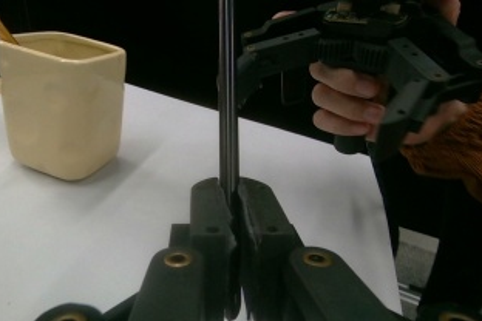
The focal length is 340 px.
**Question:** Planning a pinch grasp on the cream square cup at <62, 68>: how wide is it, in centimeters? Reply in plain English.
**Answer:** The true width of the cream square cup at <62, 68> is 9.7cm.

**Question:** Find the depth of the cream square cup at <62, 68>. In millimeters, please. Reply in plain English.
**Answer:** The cream square cup at <62, 68> sits 241mm from the camera.

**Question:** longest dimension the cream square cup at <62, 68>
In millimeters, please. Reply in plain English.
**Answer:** A ruler laid along the cream square cup at <62, 68> would read about 137mm.

